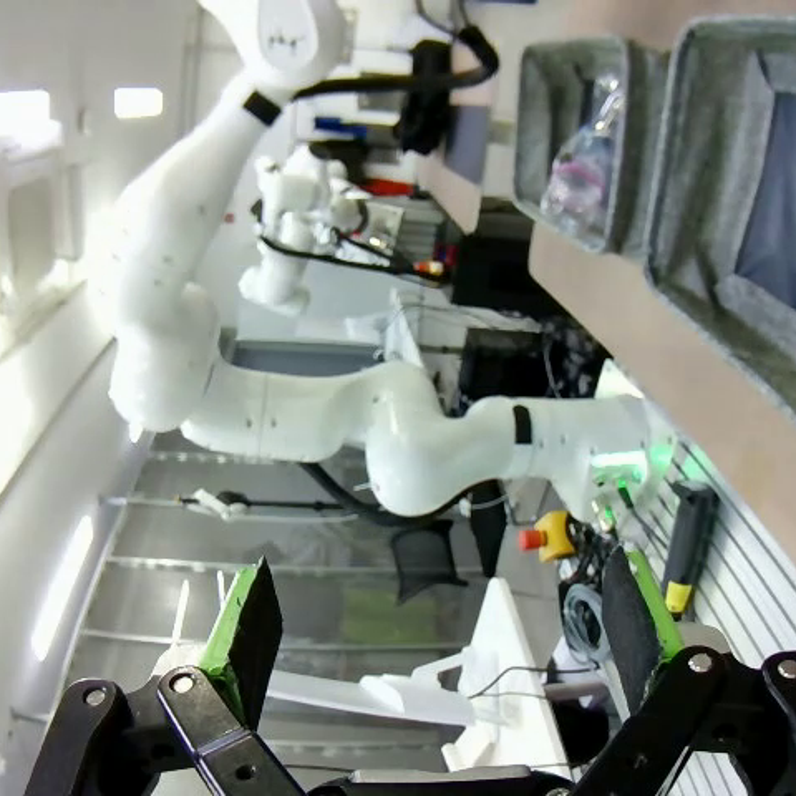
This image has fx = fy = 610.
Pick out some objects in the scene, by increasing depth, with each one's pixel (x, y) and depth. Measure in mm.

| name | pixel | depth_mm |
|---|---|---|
| clear plastic bag | [576, 196] | 591 |
| black and yellow tool | [695, 518] | 657 |
| small gray fabric bin | [556, 78] | 700 |

